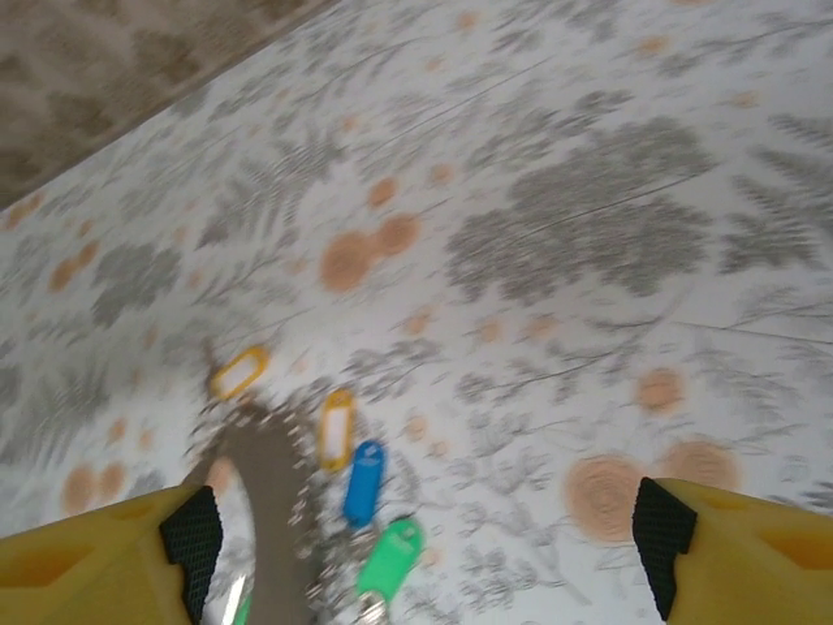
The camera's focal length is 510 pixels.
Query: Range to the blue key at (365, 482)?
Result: It's roughly 11.4 in from the lens.
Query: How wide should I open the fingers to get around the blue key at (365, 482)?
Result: 0.8 in
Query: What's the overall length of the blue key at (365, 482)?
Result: Around 1.9 in long.
